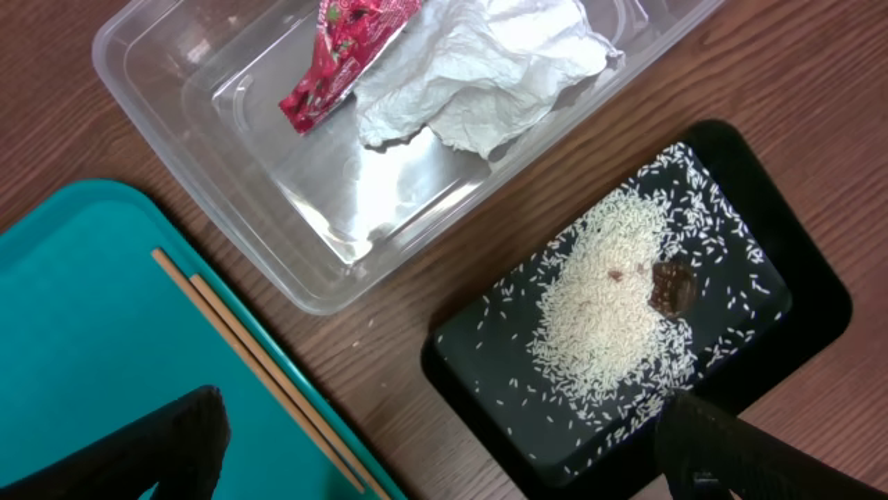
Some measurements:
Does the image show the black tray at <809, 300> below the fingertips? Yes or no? No.
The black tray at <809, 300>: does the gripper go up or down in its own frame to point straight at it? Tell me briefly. Move down.
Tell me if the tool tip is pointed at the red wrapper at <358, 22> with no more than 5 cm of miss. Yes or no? No.
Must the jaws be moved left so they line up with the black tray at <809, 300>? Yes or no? No.
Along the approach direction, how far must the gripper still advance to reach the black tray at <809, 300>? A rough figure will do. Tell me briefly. About 23 cm.
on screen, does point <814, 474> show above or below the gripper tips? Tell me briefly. In the photo, point <814, 474> is below the gripper tips.
